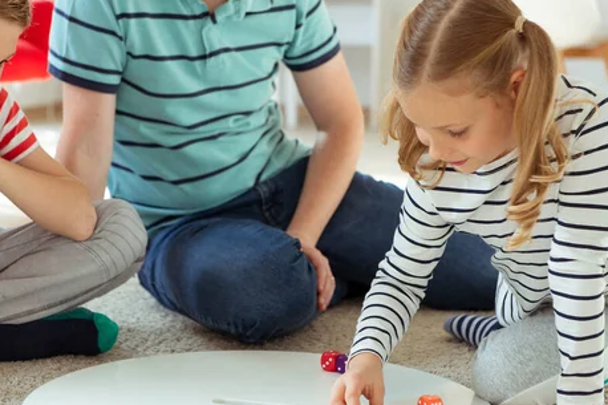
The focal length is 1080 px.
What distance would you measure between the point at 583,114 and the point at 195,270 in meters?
0.59

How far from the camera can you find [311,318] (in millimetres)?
1521

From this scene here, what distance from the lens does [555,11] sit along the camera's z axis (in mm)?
2714

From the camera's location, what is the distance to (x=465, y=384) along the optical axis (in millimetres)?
1357

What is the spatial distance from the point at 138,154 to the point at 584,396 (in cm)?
72

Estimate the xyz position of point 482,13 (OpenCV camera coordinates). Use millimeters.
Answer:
(173, -183, 1057)

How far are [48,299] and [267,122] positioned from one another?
44cm

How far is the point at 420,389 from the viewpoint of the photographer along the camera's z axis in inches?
50.2

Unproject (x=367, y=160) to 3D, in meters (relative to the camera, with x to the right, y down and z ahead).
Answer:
(0.17, -0.12, 3.00)

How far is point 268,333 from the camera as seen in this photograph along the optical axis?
1477 mm

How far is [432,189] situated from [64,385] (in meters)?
0.49

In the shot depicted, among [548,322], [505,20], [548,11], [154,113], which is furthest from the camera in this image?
[548,11]

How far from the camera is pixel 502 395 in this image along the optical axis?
1.24 m

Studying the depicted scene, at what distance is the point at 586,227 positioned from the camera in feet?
3.70

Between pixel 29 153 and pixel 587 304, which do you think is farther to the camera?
pixel 29 153

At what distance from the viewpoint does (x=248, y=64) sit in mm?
1552

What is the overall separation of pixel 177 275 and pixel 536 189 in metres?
0.59

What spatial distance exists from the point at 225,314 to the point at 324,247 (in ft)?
0.80

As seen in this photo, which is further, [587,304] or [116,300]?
[116,300]

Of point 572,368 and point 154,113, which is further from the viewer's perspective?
point 154,113

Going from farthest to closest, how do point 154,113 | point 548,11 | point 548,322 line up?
point 548,11 → point 154,113 → point 548,322

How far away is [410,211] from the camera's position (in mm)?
1244

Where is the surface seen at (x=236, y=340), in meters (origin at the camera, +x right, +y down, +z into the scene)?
(-0.09, 0.19, 1.52)
